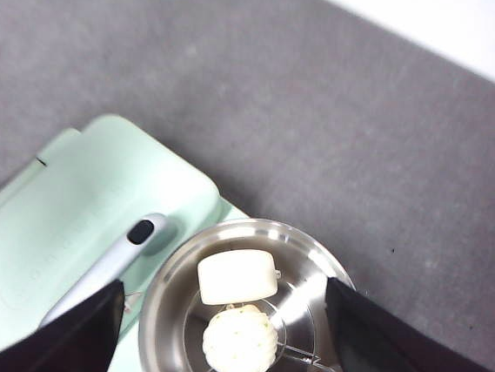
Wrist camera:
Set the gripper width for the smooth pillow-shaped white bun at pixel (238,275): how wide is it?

0.040m

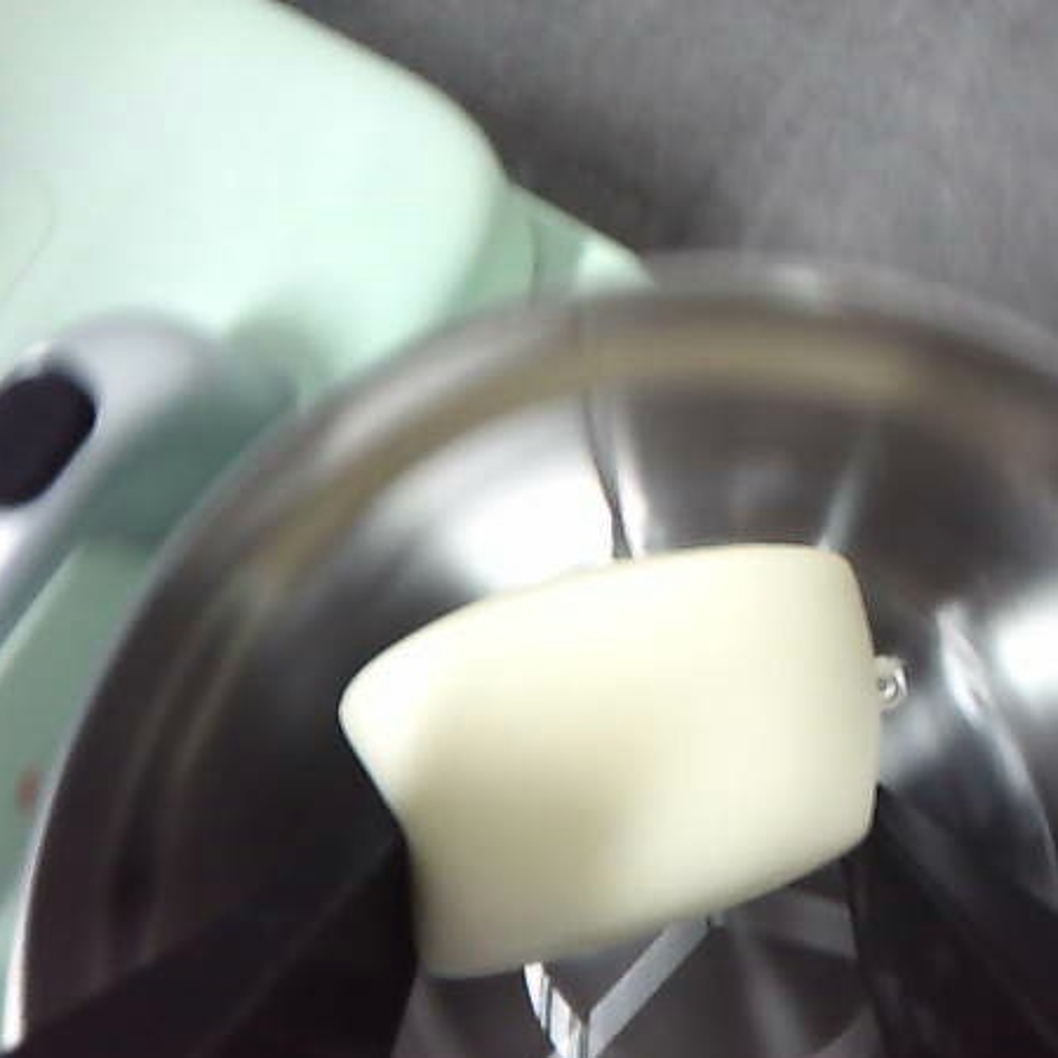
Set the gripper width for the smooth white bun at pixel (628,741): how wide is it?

0.035m

